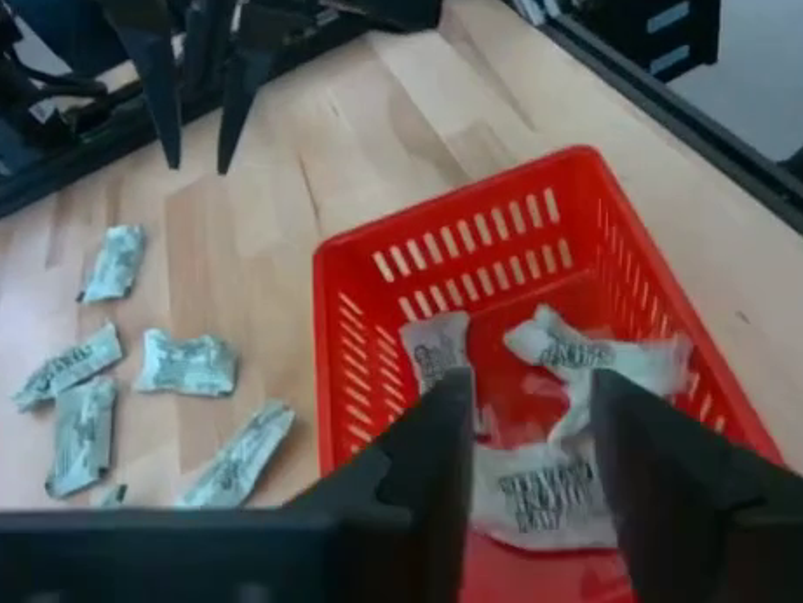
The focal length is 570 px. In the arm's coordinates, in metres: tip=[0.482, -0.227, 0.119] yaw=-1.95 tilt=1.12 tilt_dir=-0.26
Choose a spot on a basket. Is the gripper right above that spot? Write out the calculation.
Basket: at (441, 253)
Spot straight below the gripper: (587, 548)
Offset right in the picture: about -0.041 m
Offset up in the picture: about 0.104 m
Picture right, in the arm's axes = (cos(yaw), sin(yaw)) = (cos(-1.95), sin(-1.95)) = (-0.370, -0.929)
Picture up, in the arm's axes = (-sin(yaw), cos(yaw)) = (0.929, -0.370)
Move = offset right * picture right + offset up * picture up = -0.041 * (-0.370, -0.929) + 0.104 * (0.929, -0.370) = (0.112, 0.000) m
Goal = tip + move = (0.482, -0.227) + (0.112, 0.000) = (0.594, -0.227) m
Distance to move = sqrt(0.112^2 + 0.000^2) = 0.112 m
Lined up (within 0.02 m)? 0.112 >= 0.02, so no
